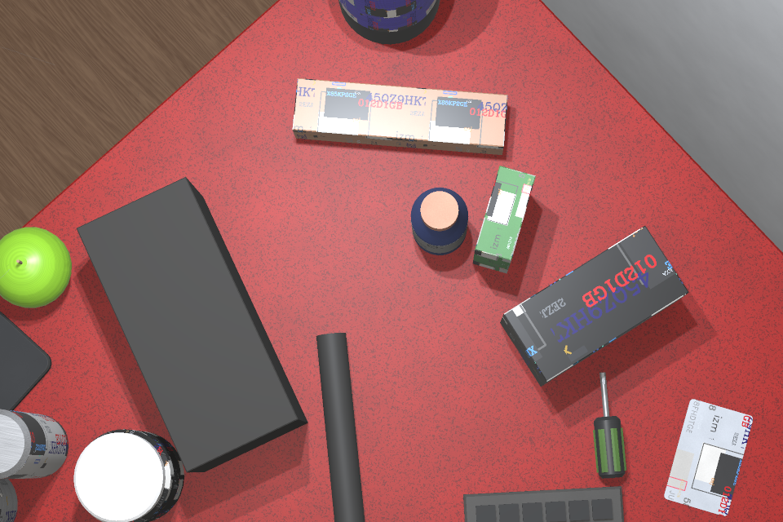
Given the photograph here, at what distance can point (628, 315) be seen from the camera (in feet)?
4.22

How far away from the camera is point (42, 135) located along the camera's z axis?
2.35 meters

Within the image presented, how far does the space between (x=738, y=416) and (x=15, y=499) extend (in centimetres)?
60.4

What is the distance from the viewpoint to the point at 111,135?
2346 millimetres

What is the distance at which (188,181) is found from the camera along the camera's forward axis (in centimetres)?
129.1

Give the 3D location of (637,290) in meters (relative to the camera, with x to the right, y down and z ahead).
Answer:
(0.195, 0.024, 1.289)

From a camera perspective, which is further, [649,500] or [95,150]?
[95,150]

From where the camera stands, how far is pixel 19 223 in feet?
7.66

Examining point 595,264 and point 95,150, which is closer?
point 595,264

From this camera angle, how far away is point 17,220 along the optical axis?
233.4cm

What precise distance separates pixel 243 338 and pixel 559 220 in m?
0.29

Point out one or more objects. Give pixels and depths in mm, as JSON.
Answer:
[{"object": "card", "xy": [708, 457], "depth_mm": 1346}, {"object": "jar", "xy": [129, 476], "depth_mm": 1266}]

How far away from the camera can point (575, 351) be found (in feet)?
4.21

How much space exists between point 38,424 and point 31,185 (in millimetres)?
1113

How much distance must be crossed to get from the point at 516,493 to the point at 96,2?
1.30 metres

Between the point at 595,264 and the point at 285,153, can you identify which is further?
the point at 285,153

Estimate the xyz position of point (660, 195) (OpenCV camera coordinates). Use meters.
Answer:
(0.227, -0.056, 1.376)

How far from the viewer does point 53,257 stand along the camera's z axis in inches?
52.42
